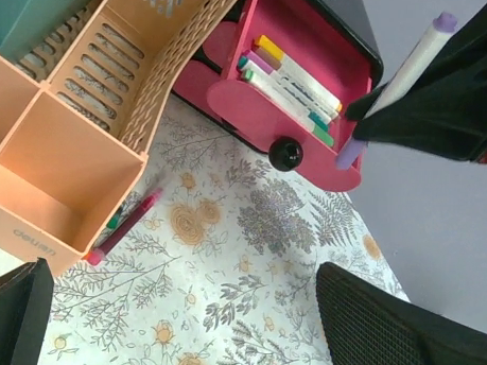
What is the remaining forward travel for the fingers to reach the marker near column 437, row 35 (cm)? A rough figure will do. approx. 15 centimetres
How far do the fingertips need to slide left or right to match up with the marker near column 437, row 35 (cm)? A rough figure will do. 14 centimetres to the right
